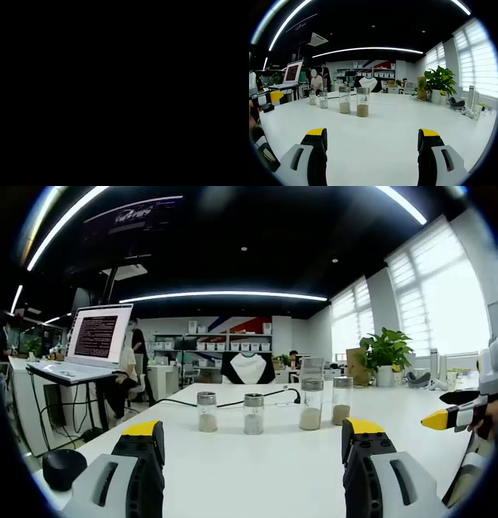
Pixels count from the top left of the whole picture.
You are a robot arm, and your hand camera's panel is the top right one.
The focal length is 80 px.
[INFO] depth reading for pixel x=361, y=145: 16 cm
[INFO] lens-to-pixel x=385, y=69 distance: 486 cm
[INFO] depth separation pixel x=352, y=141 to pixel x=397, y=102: 45 cm
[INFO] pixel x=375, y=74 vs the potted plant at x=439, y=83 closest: The potted plant at x=439, y=83
